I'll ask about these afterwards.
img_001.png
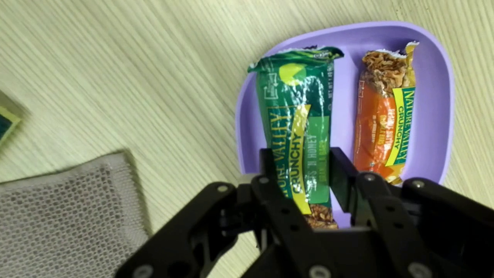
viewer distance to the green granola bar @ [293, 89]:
15 cm
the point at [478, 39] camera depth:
26 cm
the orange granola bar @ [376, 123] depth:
23 cm
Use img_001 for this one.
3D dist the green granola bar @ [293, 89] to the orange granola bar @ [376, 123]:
12 cm
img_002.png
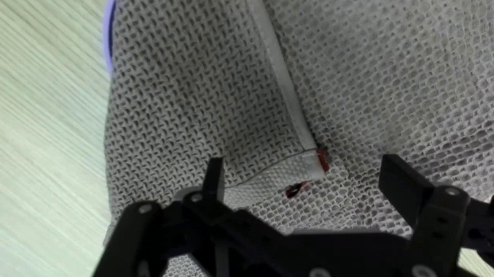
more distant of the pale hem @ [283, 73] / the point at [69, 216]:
The point at [69, 216]
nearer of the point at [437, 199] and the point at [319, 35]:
The point at [437, 199]
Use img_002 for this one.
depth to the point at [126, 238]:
9 cm
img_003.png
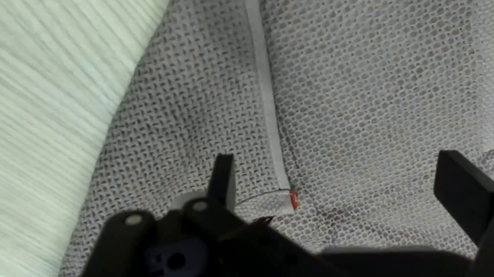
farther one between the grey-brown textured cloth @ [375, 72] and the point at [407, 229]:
The point at [407, 229]
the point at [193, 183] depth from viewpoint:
25 cm
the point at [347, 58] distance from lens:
22 cm
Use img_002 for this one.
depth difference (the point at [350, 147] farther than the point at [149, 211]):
6 cm
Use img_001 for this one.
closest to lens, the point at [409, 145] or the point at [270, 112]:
The point at [270, 112]
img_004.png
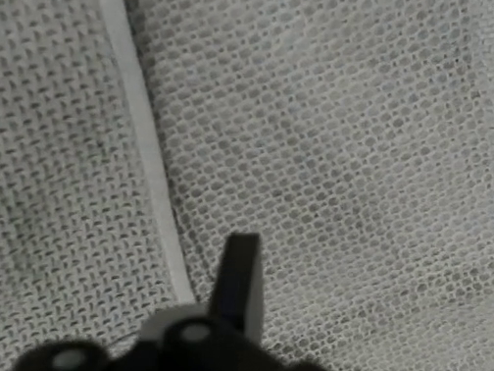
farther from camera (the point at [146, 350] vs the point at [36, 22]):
The point at [36, 22]
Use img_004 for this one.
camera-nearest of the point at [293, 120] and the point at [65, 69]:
The point at [65, 69]
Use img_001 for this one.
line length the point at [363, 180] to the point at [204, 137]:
15 cm
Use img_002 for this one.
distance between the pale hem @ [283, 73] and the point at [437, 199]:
9 cm
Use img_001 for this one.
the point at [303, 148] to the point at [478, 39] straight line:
23 cm
